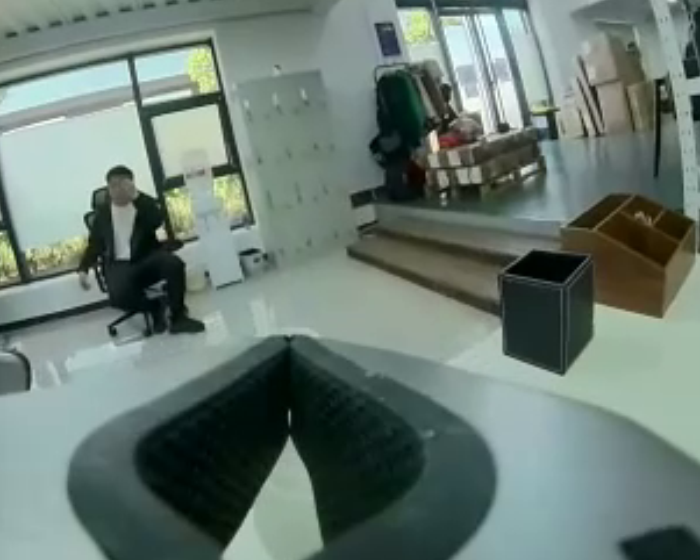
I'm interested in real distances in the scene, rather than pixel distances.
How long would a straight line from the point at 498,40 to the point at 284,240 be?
458.8 centimeters
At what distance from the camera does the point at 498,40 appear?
450.9 centimeters
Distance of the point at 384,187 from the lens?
390.3 centimeters
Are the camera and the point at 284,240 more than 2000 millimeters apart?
yes
